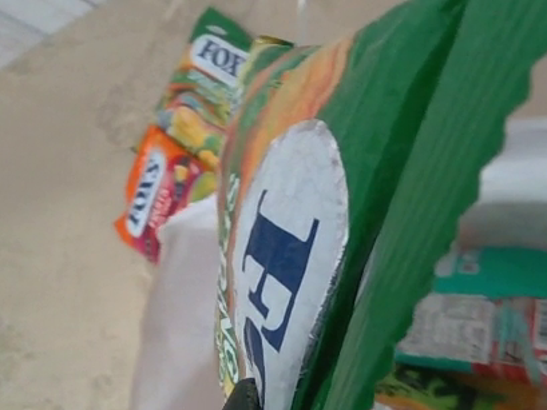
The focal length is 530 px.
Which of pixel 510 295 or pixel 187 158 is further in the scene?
pixel 187 158

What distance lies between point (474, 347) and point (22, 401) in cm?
58.7

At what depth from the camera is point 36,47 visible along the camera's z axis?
71.9cm

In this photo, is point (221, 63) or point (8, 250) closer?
point (221, 63)

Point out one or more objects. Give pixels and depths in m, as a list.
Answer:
- teal packet (499,313): 0.325 m

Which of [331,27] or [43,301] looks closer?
[331,27]

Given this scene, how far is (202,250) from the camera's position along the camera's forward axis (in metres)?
0.229

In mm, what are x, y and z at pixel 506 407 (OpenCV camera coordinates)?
(138, 121, 305)

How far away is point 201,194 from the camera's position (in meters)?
0.509

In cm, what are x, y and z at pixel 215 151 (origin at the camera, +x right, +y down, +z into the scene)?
(-5.6, -5.2, 52.0)

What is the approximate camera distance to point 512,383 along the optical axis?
1.069 feet

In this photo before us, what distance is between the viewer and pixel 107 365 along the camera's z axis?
1.956ft

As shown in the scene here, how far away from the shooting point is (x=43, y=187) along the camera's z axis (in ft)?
2.239

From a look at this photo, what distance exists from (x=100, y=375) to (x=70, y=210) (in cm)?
20.6

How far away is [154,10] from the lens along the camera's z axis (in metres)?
0.619

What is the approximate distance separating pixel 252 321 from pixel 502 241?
317mm

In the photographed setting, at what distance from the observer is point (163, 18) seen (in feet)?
1.998

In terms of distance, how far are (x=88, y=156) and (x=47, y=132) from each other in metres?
0.089
